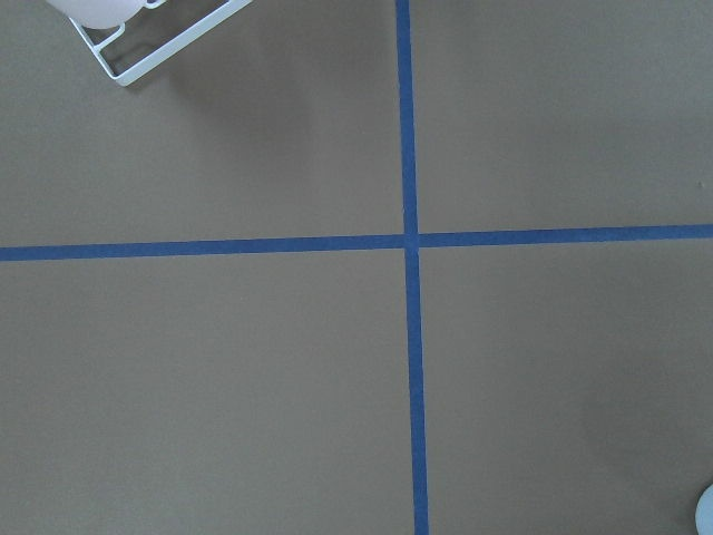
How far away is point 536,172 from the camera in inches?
14.53

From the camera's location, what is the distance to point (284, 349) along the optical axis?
371 millimetres

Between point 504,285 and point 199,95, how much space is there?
25.8cm

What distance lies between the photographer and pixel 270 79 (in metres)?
0.38

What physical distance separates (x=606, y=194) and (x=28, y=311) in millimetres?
425

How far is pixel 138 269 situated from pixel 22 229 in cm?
9.1

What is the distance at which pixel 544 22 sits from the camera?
371mm

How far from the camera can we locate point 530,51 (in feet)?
1.22

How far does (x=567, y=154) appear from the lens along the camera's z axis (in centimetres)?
36.9

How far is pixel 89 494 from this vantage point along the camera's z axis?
14.67 inches

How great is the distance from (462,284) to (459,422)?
98 millimetres

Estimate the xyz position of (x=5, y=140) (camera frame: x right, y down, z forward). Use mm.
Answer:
(-259, -95, 379)

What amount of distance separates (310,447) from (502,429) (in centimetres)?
13.7

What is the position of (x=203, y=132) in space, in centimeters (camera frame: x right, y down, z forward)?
(-11.1, -10.0, 37.5)

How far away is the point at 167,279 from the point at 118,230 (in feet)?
0.17

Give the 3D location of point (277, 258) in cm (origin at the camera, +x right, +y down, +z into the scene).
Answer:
(-5.7, -0.9, 37.2)

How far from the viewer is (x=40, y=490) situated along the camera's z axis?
1.226ft

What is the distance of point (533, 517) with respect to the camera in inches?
14.34
